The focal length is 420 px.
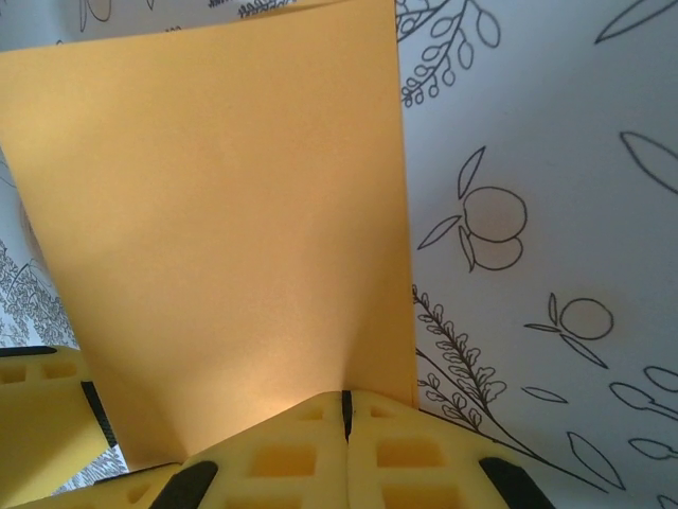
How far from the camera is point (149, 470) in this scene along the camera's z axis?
10.6cm

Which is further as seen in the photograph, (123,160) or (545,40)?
(123,160)

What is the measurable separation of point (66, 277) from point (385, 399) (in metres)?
0.081

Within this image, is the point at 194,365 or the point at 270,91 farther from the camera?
the point at 194,365

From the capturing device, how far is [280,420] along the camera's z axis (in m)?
0.076

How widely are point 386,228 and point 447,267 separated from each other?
0.013 meters

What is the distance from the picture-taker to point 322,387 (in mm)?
93

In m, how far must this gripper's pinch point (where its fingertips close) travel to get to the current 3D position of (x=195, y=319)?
0.041

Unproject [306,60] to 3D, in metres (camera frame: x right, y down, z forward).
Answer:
(-0.006, -0.032, 0.069)

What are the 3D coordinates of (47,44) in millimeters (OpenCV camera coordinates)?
(-80, -57, 110)

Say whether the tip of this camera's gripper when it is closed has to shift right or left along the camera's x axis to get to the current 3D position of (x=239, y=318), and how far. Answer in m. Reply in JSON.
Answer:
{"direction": "left", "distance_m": 0.024}

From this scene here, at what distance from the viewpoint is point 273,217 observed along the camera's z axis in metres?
0.082

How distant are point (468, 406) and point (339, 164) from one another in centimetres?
5.1

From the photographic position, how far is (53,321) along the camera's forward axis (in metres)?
0.180

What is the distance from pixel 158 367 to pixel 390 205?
0.243ft

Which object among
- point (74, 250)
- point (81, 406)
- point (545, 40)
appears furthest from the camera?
point (81, 406)

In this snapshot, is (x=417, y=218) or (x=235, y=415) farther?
(x=235, y=415)

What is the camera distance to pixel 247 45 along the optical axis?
0.072 meters

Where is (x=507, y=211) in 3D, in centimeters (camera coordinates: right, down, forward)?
(2.5, -0.6, 6.2)

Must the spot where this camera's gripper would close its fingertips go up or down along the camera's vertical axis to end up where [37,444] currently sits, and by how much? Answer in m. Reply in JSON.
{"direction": "down", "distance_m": 0.024}

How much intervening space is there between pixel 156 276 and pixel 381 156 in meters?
0.060

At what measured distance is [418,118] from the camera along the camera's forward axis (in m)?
0.064

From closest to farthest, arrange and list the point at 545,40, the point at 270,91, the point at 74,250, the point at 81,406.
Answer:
the point at 545,40 → the point at 270,91 → the point at 74,250 → the point at 81,406

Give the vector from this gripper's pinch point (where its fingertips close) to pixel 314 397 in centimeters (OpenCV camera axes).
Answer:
(-0.7, -0.6, -0.7)

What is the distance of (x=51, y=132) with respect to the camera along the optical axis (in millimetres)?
86

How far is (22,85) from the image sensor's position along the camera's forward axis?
0.275 feet
